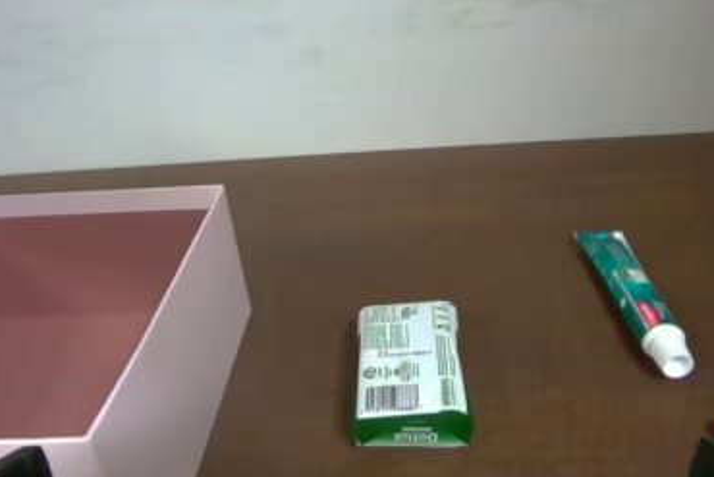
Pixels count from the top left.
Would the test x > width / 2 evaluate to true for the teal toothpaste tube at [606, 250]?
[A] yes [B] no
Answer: [A] yes
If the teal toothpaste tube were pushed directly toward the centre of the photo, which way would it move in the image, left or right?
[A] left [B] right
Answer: [A] left
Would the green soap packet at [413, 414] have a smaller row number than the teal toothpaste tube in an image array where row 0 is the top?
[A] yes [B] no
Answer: [B] no
